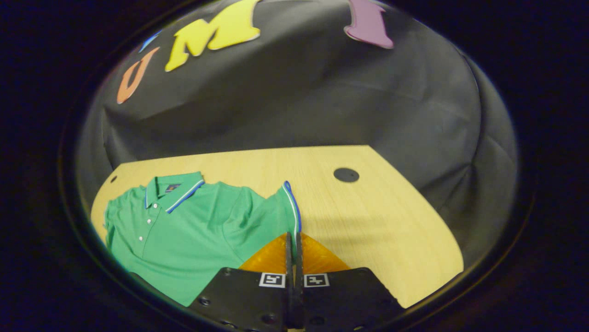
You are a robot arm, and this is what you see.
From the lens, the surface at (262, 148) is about 41 cm away.
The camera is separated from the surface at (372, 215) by 20 cm.
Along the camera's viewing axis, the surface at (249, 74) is 27 cm out.
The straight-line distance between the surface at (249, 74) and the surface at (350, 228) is 41 cm.
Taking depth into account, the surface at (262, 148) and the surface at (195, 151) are 24 cm apart.
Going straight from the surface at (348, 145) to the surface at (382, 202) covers 24 cm.
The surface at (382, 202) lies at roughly 22 cm from the camera.
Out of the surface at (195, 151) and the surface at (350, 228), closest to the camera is the surface at (350, 228).
